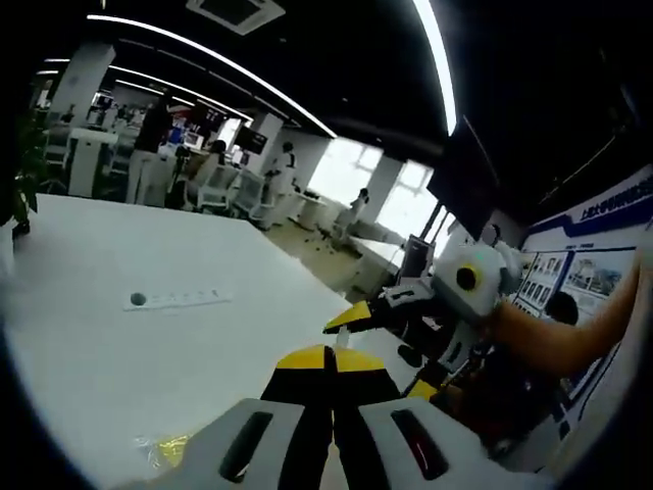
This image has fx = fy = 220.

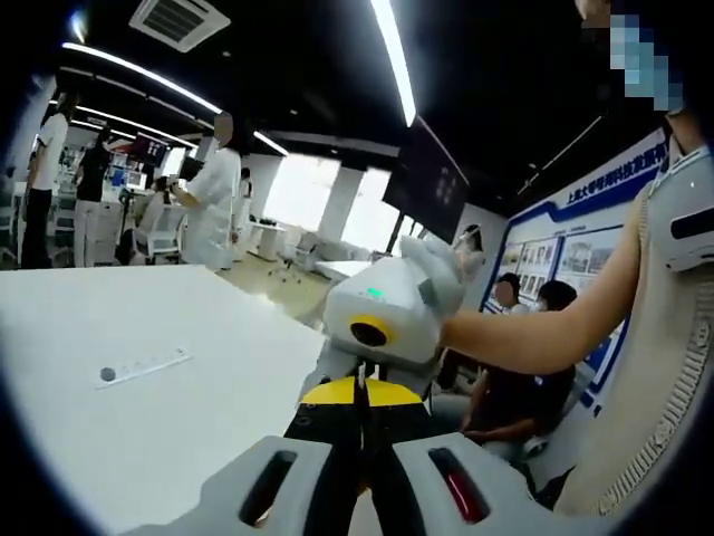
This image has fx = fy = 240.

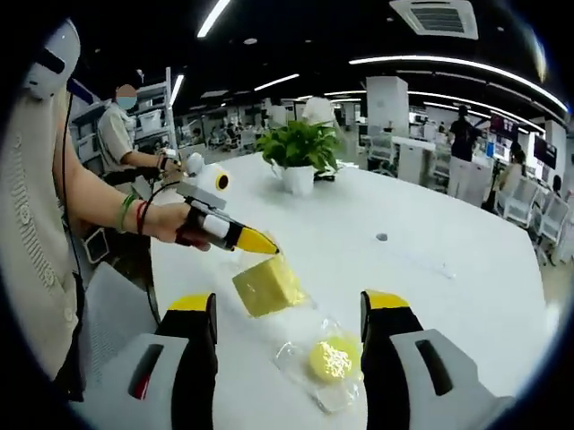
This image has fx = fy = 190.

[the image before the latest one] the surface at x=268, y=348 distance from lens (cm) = 62
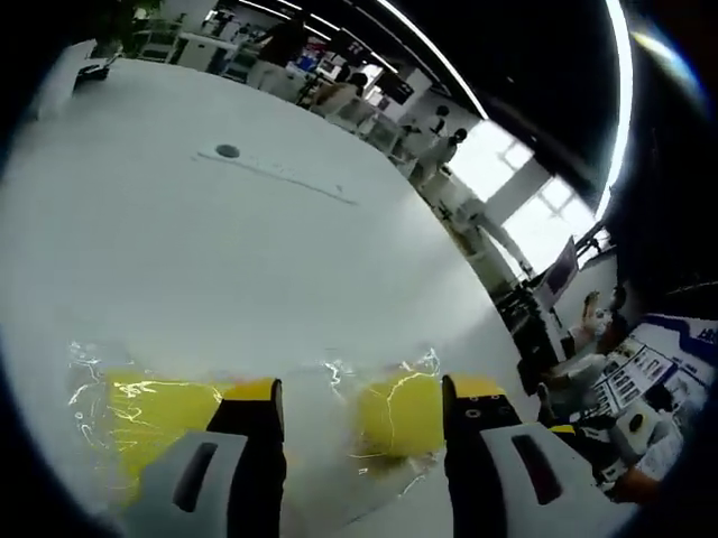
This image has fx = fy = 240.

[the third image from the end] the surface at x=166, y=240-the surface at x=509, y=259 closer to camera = surface at x=166, y=240
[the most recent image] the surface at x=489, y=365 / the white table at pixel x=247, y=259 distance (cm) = 43
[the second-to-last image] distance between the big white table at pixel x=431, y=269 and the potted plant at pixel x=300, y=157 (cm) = 61
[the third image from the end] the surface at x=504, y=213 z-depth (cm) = 414
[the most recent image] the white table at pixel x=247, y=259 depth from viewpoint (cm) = 20
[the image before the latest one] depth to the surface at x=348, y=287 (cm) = 37
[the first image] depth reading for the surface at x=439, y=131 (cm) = 311
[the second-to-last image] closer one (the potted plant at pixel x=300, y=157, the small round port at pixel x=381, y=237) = small round port
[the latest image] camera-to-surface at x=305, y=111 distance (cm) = 73
